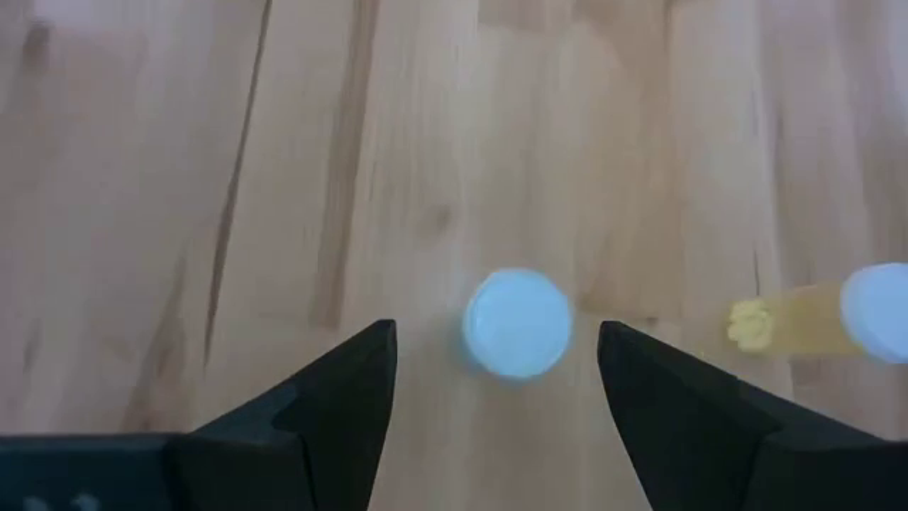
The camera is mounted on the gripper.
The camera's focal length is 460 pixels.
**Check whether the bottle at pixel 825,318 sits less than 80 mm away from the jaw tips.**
No.

